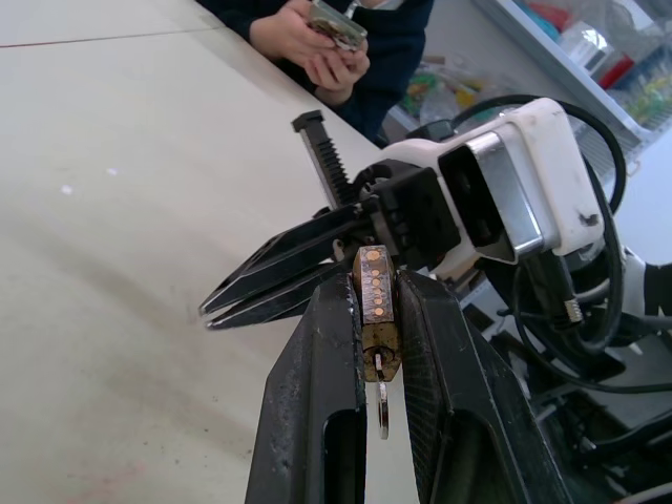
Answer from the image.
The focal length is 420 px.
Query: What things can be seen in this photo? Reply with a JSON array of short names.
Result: ["padlock", "black gripper fingers", "robot arm", "table", "person's hands", "cables", "shelf"]
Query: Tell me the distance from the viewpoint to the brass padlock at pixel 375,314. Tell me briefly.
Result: 0.090 m.
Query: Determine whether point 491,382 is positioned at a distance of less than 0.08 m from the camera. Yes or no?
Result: yes
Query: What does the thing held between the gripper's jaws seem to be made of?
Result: Mostly brass-coloured metal
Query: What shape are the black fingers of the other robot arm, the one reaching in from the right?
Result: They are long and narrow, tapering towards their tips.
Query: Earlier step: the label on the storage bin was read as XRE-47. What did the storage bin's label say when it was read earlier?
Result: The storage bin's label said XRE-47.
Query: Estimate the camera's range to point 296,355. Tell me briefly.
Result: Somewhere near 0.069 m.
